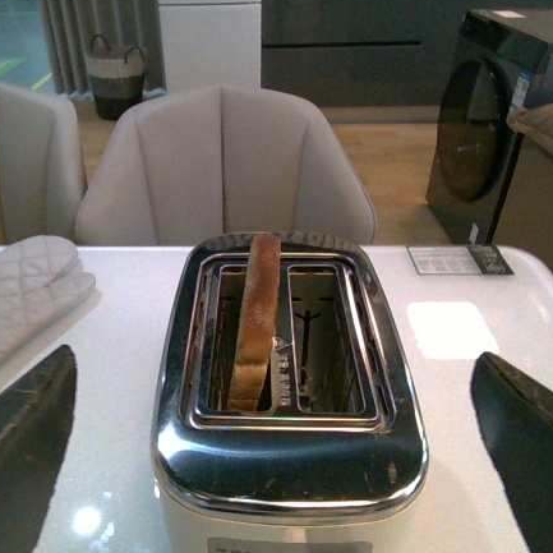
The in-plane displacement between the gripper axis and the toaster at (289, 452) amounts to 0.9 inches to the right and 6.0 inches down.
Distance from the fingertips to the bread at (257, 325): 7.8 inches.
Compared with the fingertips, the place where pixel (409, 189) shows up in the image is higher.
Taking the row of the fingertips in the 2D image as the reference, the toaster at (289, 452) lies below it.
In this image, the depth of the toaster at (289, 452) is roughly 10.4 inches.
